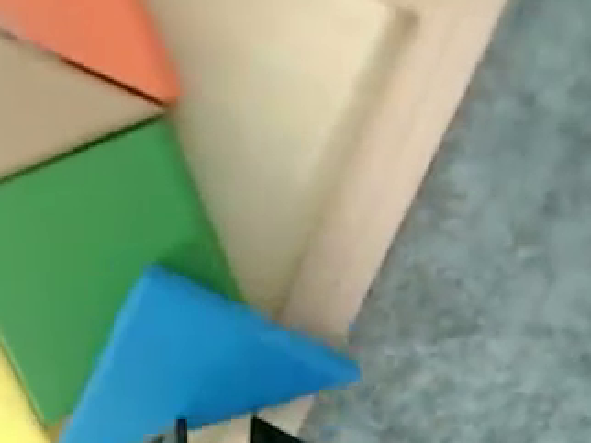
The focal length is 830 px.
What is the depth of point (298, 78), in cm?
11.8
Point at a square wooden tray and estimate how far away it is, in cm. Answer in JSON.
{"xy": [441, 54], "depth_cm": 11.2}
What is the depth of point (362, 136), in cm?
11.6
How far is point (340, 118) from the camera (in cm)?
12.0
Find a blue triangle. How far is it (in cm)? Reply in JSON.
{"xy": [200, 359], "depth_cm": 12.0}
